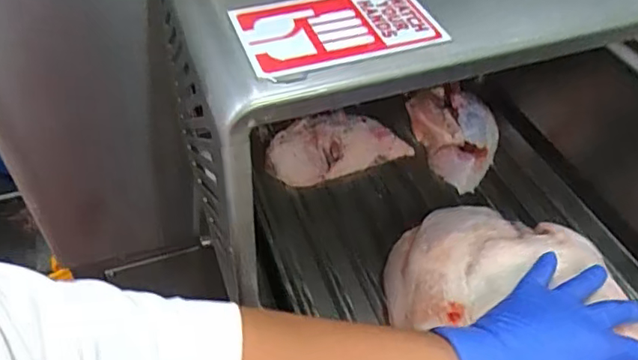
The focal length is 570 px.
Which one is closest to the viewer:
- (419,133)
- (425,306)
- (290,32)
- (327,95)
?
(327,95)

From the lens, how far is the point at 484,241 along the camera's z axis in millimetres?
578

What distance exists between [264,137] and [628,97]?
0.531 metres

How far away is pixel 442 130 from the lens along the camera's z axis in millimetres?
817

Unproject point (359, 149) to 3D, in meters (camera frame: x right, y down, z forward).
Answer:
(0.058, -0.043, 0.804)

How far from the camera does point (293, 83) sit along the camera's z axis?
1.278 feet

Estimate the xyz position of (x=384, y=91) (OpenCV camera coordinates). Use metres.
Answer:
(0.047, -0.063, 0.405)

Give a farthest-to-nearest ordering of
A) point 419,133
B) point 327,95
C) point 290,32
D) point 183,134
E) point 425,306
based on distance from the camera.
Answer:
1. point 419,133
2. point 183,134
3. point 425,306
4. point 290,32
5. point 327,95

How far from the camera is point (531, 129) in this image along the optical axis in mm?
894

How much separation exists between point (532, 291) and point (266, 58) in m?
0.296

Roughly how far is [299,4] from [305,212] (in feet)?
1.364

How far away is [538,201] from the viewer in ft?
2.505

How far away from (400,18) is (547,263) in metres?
0.265

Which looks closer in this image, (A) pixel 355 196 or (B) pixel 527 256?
(B) pixel 527 256

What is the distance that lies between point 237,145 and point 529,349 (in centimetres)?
26.4

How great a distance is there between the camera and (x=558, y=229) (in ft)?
2.002

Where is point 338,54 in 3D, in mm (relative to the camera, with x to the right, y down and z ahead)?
(14, -91, 410)

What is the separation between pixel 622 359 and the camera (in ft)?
1.455

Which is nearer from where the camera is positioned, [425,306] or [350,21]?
[350,21]

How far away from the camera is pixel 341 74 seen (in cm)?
39.4

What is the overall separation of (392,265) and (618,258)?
30.5 cm

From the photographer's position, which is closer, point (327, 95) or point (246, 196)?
point (327, 95)

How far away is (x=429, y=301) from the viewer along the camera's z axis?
540 millimetres
